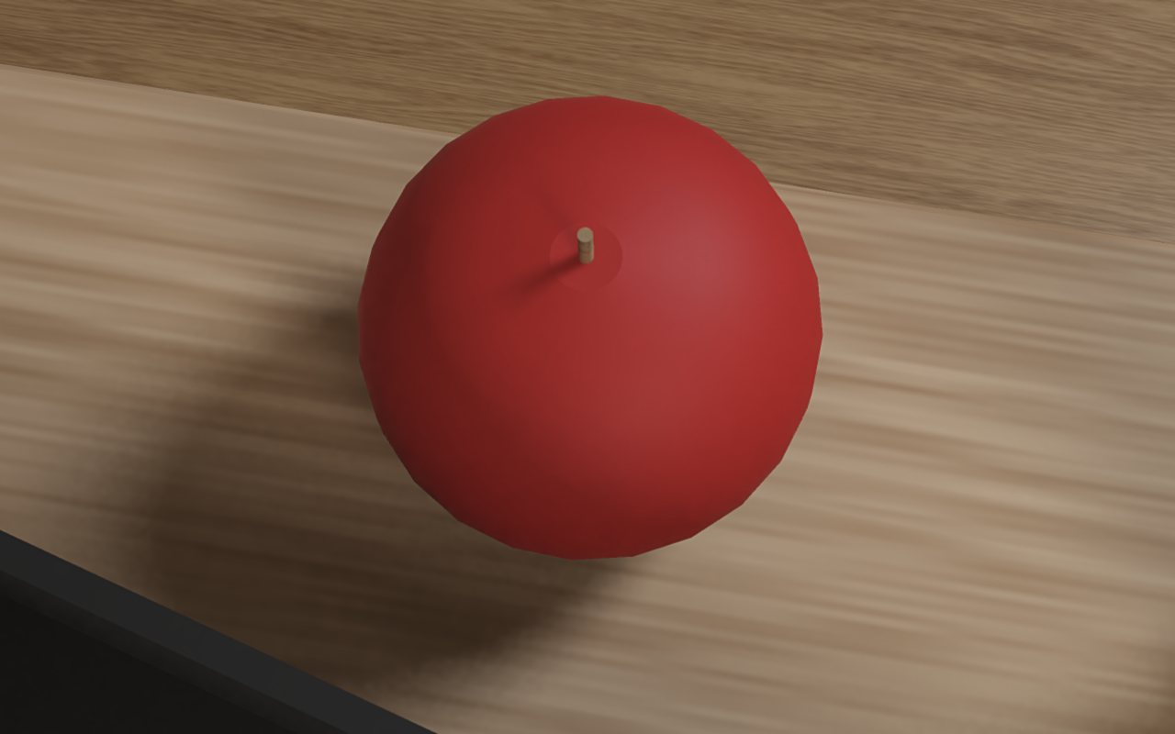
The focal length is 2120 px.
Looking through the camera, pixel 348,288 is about 43.2 centimetres away.
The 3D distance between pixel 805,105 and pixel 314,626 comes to 76.9 centimetres.
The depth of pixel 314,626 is 41.2 centimetres.
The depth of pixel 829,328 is 42.7 centimetres.
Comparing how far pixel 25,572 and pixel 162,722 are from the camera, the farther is pixel 162,722.
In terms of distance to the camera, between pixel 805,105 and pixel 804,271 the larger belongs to pixel 805,105.
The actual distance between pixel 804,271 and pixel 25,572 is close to 14.1 centimetres.
